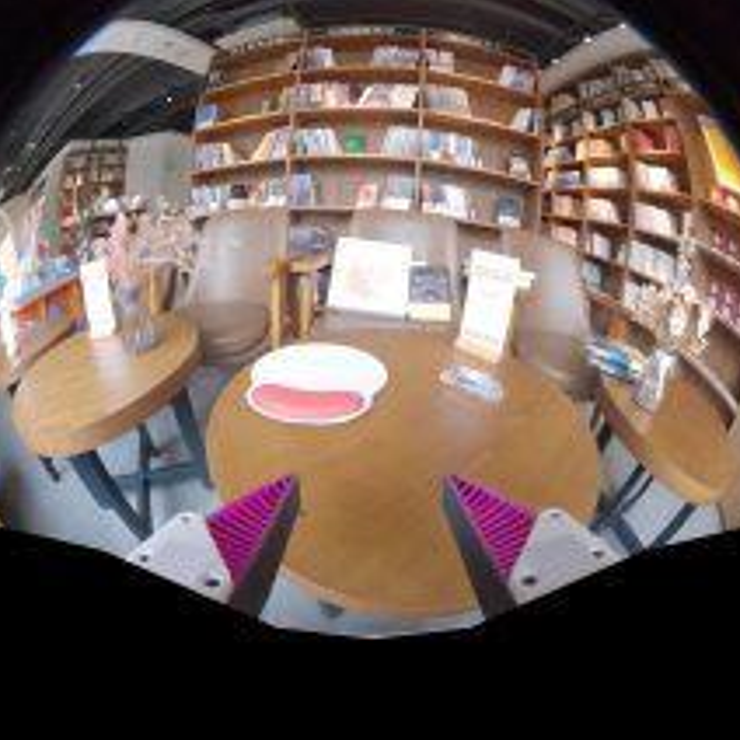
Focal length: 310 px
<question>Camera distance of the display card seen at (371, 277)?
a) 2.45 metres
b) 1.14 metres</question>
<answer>b</answer>
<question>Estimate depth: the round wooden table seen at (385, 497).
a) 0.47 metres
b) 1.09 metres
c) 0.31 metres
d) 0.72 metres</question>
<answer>c</answer>
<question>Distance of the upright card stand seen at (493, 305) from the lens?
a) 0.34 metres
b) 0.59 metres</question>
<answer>b</answer>
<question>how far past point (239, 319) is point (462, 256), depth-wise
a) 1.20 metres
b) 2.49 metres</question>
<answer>a</answer>
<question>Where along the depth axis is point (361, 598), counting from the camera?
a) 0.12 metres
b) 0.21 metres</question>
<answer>b</answer>
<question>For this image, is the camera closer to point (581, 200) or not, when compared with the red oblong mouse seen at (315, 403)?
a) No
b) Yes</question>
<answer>a</answer>
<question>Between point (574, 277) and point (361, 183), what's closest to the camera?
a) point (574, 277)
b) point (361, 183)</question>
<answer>a</answer>
